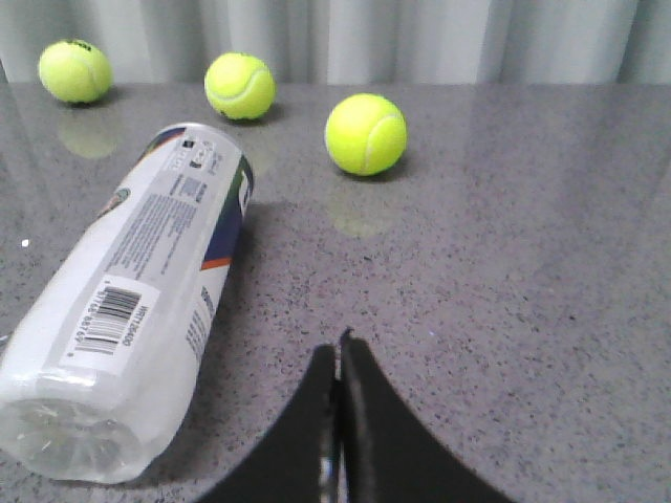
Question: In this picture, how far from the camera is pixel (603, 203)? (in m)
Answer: ~0.410 meters.

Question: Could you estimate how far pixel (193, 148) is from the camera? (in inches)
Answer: ~12.4 inches.

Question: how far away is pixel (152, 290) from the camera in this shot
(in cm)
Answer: ~21.6 centimeters.

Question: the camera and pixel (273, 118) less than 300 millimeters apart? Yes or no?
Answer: No.

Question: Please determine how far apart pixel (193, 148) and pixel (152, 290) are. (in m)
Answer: ~0.125 meters.

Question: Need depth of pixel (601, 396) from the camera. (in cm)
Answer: ~25.7 centimeters.

